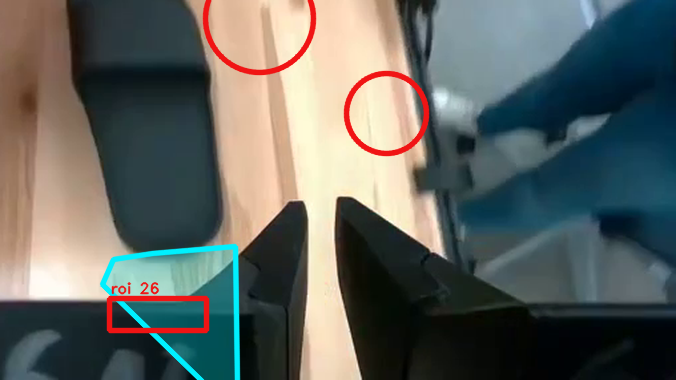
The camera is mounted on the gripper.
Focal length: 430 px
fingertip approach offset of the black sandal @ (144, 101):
19.9 centimeters
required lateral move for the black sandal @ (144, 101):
Left
